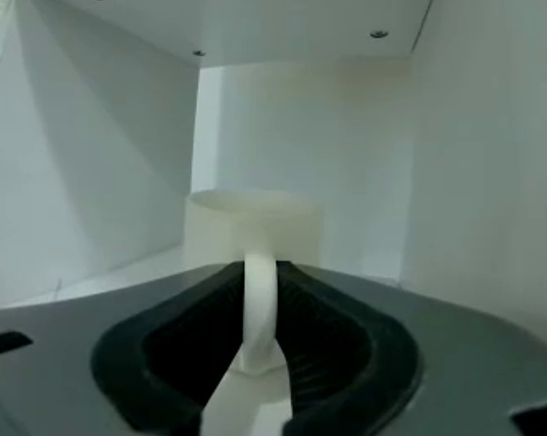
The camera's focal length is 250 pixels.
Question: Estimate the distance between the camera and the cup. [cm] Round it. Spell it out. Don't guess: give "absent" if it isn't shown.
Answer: twelve centimetres

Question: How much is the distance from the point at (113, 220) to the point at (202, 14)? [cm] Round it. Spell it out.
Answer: twenty centimetres

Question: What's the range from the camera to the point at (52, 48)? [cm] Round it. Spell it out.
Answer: eleven centimetres

